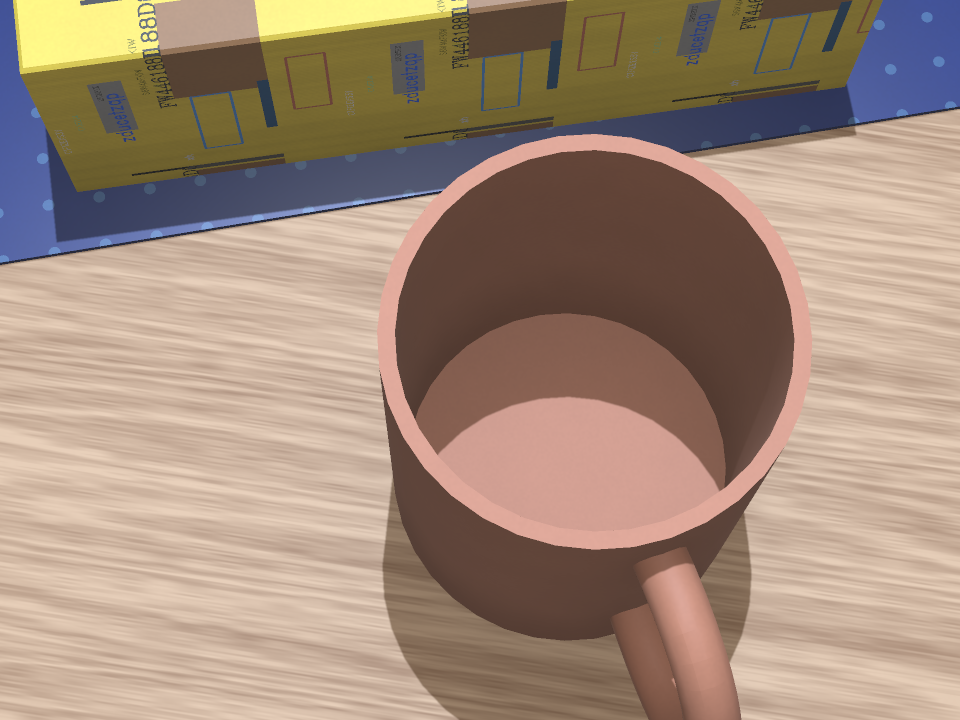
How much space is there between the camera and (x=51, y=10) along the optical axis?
0.389 m

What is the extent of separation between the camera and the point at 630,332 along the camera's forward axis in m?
0.435

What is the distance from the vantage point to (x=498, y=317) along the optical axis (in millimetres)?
428

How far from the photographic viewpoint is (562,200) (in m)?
0.371

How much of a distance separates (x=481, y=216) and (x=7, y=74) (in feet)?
0.473

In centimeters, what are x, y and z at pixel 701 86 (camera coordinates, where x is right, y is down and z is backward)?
(4.8, -6.0, -44.1)

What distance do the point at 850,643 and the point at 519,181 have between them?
0.130 meters

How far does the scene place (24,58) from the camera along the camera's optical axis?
0.386 meters

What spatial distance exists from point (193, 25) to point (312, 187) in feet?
0.216

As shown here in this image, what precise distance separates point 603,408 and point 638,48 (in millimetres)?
76

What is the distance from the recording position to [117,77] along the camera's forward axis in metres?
0.394

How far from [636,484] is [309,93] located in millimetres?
106

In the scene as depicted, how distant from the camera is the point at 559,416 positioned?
42.9 centimetres

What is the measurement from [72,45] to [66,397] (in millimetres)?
83

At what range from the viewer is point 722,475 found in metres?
0.426

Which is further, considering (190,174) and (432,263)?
(190,174)

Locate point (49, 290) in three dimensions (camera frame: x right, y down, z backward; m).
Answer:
(-0.094, -0.015, -0.440)

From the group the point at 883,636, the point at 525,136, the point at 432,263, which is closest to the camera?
the point at 432,263

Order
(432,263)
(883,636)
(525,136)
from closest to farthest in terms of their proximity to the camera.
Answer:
1. (432,263)
2. (883,636)
3. (525,136)

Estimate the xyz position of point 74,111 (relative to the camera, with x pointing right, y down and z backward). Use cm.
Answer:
(-8.1, -5.0, -40.5)

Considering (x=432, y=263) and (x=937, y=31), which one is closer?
(x=432, y=263)

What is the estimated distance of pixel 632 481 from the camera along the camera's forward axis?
425mm
